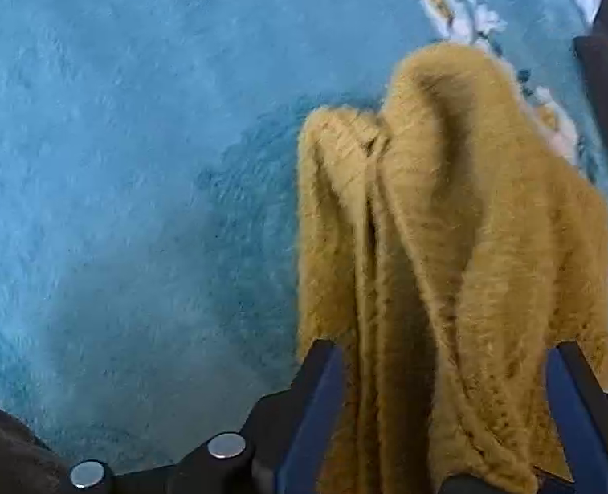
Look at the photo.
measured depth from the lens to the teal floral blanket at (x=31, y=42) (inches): 8.1
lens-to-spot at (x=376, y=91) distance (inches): 11.8
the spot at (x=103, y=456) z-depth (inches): 7.7
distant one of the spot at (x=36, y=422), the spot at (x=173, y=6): spot at (x=173, y=6)
